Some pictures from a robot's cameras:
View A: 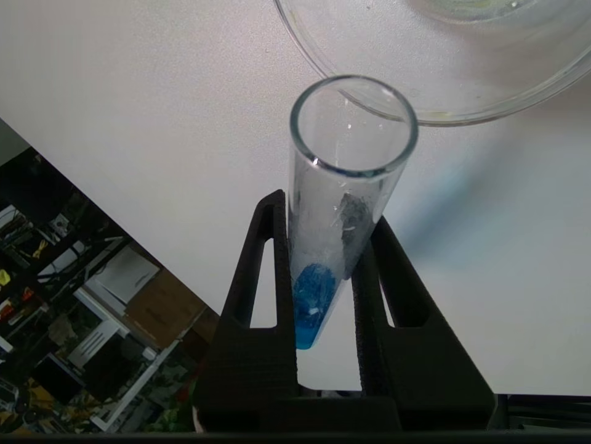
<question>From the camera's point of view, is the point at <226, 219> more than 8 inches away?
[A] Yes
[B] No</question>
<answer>A</answer>
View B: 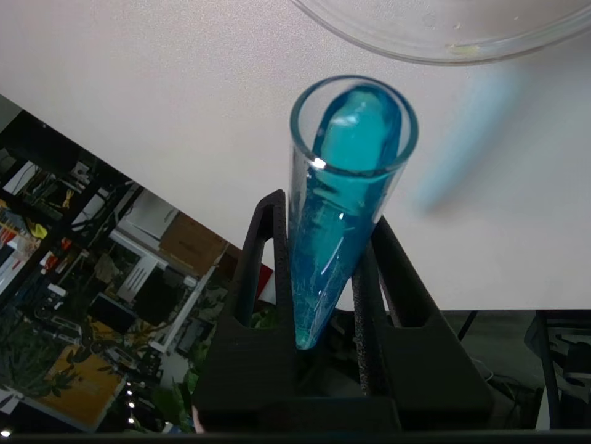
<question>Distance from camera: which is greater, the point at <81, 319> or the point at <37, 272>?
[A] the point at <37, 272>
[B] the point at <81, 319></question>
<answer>B</answer>
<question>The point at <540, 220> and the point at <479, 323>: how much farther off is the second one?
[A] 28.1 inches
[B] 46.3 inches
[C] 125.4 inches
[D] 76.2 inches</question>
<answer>D</answer>
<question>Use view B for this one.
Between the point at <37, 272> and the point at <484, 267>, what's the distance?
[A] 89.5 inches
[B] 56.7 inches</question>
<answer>A</answer>
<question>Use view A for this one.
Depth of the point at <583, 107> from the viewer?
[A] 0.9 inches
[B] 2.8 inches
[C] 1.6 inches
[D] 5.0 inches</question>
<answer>D</answer>
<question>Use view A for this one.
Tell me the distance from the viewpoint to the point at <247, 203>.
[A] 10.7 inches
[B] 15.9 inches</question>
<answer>A</answer>
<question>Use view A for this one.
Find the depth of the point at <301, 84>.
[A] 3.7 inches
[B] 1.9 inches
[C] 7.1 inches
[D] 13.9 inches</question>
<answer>C</answer>
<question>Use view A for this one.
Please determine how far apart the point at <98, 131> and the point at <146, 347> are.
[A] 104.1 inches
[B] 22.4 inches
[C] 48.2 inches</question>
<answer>A</answer>
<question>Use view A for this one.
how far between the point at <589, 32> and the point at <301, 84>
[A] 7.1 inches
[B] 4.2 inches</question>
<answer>B</answer>
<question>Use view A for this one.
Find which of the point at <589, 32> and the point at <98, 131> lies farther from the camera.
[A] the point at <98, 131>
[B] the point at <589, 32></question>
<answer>A</answer>
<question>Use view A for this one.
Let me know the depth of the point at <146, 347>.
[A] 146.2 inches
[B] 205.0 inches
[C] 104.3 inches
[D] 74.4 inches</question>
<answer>C</answer>
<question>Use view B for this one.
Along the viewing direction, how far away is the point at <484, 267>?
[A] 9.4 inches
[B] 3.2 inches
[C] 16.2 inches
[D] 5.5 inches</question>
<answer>A</answer>
